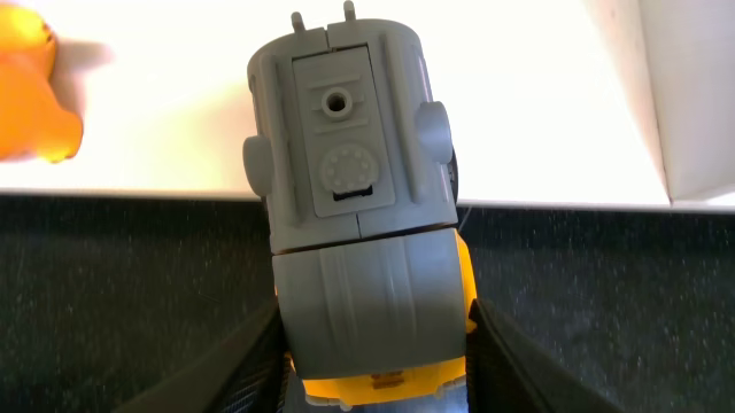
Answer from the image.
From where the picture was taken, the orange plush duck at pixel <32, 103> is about 15 centimeters away.
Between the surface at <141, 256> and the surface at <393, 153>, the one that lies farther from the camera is the surface at <141, 256>.
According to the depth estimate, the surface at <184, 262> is 26 centimeters from the camera.
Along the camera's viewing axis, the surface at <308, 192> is 8 centimeters out.
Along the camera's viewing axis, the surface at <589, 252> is 25 centimeters out.
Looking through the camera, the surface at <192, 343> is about 24 centimeters away.
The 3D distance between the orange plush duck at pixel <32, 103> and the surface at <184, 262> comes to 13 centimeters.
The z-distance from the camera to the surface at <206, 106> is 18 centimeters.
